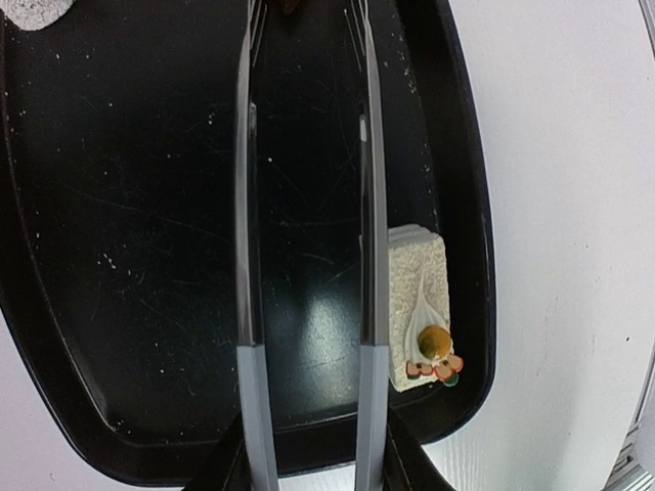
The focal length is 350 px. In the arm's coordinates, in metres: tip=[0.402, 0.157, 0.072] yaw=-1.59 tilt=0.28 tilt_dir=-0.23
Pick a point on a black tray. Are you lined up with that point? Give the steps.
Black tray: pixel (117, 281)
Going straight down, the gripper lands at: (308, 326)
Offset right in the image ≈ -0.094 m
Offset up in the image ≈ 0.024 m
Image right, in the arm's axes = (cos(yaw), sin(yaw)) = (cos(-1.59), sin(-1.59)) = (-0.019, -1.000)
Image up, in the arm's axes = (-sin(yaw), cos(yaw)) = (1.000, -0.019)
Move = offset right * image right + offset up * image up = -0.094 * (-0.019, -1.000) + 0.024 * (1.000, -0.019) = (0.026, 0.094) m
New position = tip + move = (0.402, 0.157) + (0.026, 0.094) = (0.428, 0.251) m
Distance to move = sqrt(0.026^2 + 0.094^2) = 0.098 m
Lined up (within 0.02 m)? 0.098 >= 0.02, so no
